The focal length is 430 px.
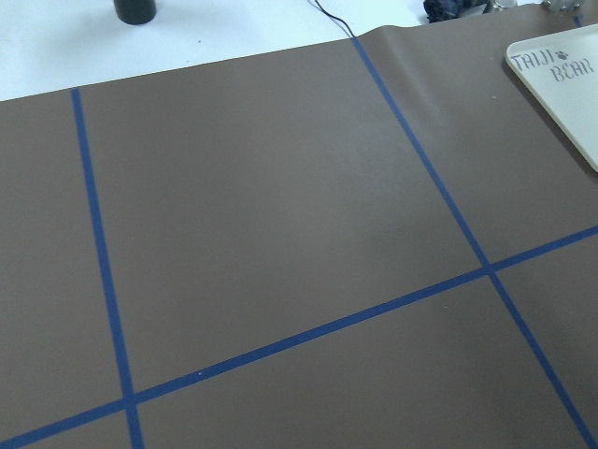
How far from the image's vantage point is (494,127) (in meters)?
0.61

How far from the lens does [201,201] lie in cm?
50.6

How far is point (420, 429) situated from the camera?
419 mm

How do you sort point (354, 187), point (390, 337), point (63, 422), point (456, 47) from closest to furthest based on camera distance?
point (63, 422) → point (390, 337) → point (354, 187) → point (456, 47)

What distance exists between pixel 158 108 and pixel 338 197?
260 mm

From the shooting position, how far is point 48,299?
438mm

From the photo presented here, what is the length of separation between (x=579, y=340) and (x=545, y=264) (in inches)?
3.58

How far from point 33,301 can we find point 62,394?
3.91 inches

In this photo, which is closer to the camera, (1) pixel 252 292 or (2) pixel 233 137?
(1) pixel 252 292

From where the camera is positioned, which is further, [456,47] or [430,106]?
[456,47]

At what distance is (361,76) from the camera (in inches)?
24.60

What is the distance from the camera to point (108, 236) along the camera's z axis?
475 millimetres

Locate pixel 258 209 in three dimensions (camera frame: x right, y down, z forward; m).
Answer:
(-0.048, -0.020, 0.509)

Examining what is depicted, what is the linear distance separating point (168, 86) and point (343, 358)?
1.353 ft

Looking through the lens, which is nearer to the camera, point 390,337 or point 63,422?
point 63,422

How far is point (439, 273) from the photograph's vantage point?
49.6cm

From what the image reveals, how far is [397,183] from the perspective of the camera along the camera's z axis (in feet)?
1.79

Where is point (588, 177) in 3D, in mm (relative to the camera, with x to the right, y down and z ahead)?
(390, -66, 584)

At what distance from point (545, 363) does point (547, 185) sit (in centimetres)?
23.6

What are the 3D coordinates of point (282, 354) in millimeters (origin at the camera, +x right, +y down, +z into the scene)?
(-17, 130, 437)

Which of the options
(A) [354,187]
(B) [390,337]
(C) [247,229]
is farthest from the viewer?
(A) [354,187]

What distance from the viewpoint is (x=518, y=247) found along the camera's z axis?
523 millimetres

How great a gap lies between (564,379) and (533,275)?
0.382 ft
